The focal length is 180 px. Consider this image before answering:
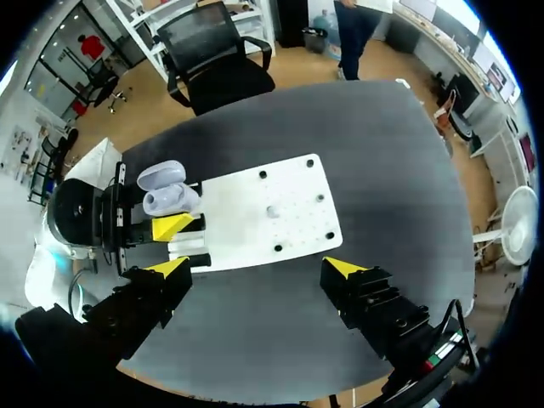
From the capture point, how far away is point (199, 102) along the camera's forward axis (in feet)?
2.844

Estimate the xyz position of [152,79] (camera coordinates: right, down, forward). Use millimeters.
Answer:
(-1577, -1711, 1809)

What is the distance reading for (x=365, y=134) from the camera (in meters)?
0.299

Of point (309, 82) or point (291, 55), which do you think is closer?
point (309, 82)

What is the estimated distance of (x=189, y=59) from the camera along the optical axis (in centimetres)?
83.3

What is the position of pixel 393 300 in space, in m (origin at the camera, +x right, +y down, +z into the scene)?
(0.053, 0.042, 0.050)

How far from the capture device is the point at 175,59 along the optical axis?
30.42 inches

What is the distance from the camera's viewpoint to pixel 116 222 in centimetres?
15.0

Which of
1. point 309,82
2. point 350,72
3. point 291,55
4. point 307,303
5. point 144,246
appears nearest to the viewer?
point 307,303

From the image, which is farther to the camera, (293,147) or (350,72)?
(350,72)

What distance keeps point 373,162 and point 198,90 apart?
103.6cm

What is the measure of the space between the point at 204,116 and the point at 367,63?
6.471 ft

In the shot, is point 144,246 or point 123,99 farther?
point 123,99

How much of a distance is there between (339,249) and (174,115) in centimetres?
177.4

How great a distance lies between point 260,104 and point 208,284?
37.0cm

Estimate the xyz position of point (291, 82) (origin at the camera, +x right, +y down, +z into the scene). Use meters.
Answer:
(0.250, -0.996, 1.312)

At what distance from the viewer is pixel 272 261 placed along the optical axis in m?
0.263

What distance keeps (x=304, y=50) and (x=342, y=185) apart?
6.543 ft

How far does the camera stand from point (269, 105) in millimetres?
351

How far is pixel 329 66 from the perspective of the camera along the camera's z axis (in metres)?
1.309

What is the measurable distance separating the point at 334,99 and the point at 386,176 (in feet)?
0.652

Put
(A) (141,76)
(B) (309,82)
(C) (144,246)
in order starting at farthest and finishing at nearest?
1. (A) (141,76)
2. (B) (309,82)
3. (C) (144,246)

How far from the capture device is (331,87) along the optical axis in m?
0.342
